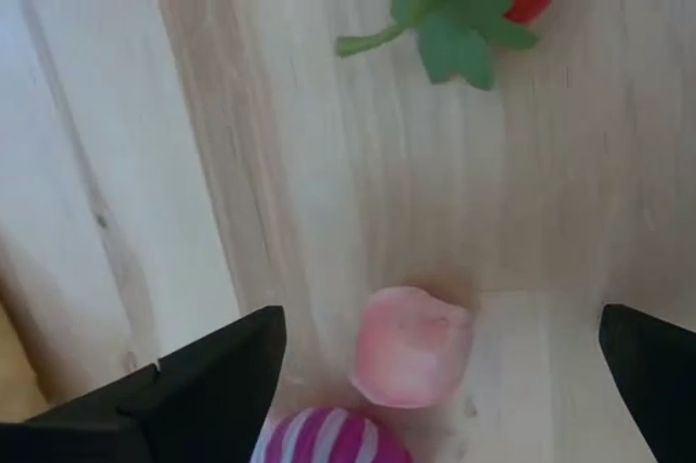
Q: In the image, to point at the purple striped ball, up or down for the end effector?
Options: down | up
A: down
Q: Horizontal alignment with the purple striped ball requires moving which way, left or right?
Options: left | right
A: left
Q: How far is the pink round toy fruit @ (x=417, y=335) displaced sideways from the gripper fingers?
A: left: 8 millimetres
